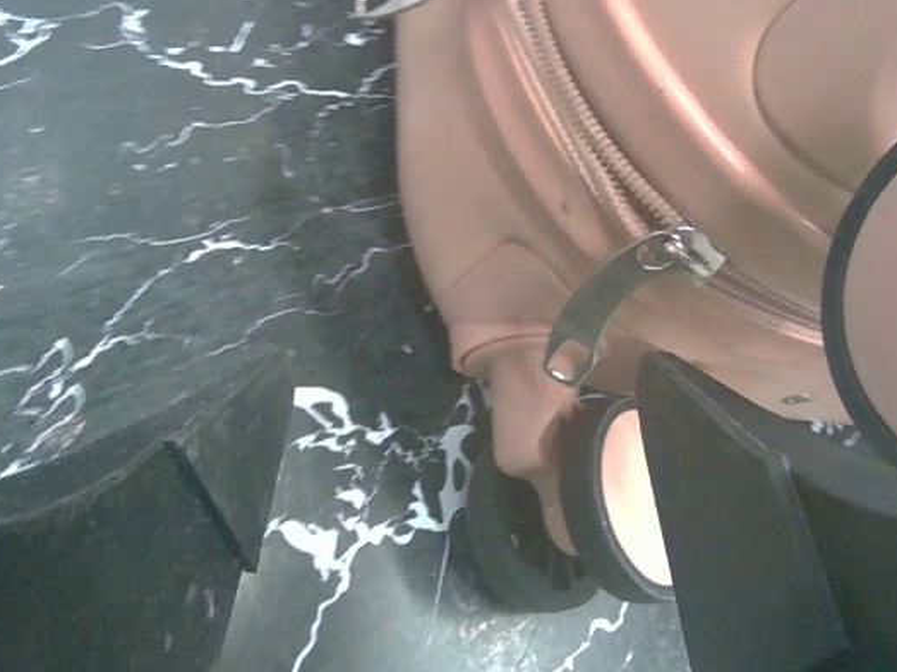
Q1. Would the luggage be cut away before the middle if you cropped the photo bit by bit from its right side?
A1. Yes

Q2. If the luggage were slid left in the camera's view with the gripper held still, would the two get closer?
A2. Yes

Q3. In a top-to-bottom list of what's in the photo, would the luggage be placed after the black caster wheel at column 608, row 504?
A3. No

